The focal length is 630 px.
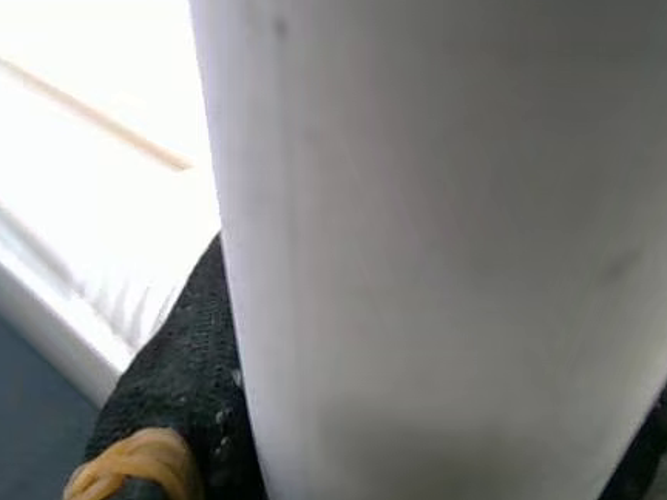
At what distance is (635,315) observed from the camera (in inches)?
2.18

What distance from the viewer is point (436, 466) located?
0.186ft

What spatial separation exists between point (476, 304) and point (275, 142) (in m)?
0.02

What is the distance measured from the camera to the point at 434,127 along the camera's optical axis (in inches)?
1.69

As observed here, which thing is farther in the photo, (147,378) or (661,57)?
(147,378)

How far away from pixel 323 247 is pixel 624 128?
0.03m

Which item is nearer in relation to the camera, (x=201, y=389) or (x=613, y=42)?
(x=613, y=42)

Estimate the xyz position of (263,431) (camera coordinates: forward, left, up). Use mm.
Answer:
(62, 7, -17)

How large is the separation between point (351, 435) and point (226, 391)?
0.01 meters

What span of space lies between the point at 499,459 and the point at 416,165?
1.12 inches

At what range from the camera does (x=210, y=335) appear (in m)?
0.07

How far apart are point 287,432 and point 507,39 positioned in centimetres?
4.0

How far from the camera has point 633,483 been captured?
0.06m

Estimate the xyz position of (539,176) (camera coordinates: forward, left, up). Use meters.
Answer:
(0.044, -0.015, 0.005)

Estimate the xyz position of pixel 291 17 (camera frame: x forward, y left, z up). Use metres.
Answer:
(0.043, 0.003, 0.016)

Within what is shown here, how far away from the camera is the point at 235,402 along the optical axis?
0.06 metres

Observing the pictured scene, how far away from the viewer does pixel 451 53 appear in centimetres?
4.0

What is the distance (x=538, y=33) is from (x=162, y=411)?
0.05m

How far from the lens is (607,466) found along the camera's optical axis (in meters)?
0.06

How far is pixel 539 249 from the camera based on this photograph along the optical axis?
0.157ft

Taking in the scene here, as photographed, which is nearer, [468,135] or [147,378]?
[468,135]
